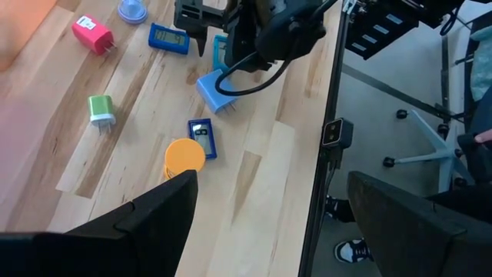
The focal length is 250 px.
1. Making a two-panel strip of the blue rectangle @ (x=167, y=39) and the red block @ (x=93, y=34) arranged as they are in the photo, which panel goes on the right, the red block @ (x=93, y=34) or the blue rectangle?
the blue rectangle
2. Reading the photo right to left like a line of Arabic text, do you come to the red block @ (x=93, y=34) after or before the photo's centre?
after
3. Which way should the camera pan to bring the blue rectangle to the centre of the view, left or right?
left
